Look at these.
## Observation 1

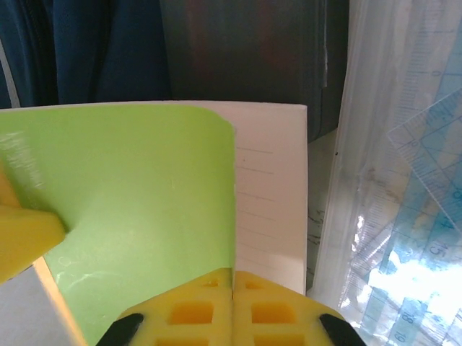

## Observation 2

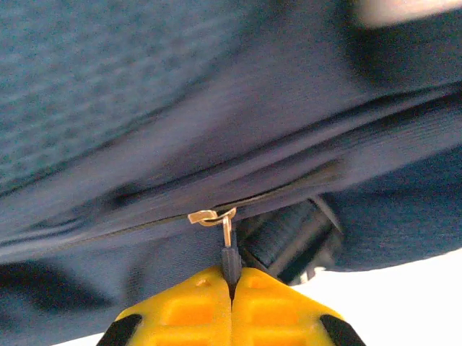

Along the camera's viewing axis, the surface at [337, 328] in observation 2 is 5.8 centimetres out.
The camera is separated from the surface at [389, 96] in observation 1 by 8.6 centimetres.
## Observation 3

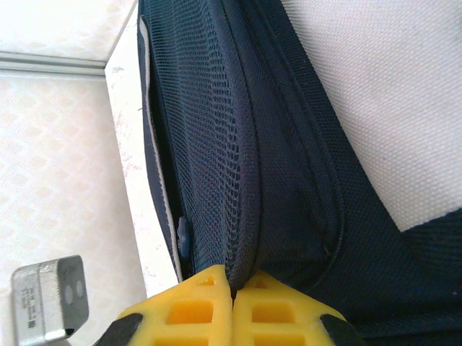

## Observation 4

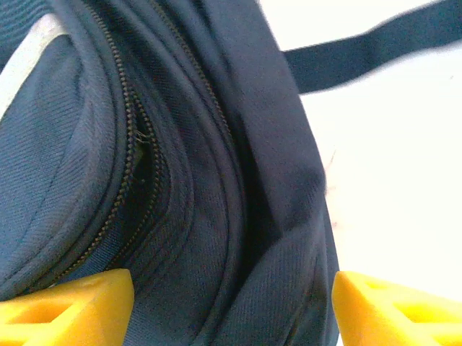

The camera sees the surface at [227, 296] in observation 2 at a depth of 7.2 centimetres.
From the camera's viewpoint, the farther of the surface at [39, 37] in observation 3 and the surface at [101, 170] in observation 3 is the surface at [101, 170] in observation 3.
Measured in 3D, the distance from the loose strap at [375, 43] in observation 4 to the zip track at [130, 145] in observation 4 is 12.0 centimetres.
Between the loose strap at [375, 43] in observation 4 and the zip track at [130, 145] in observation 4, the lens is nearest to the zip track.
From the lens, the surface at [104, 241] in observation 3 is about 61.8 centimetres away.
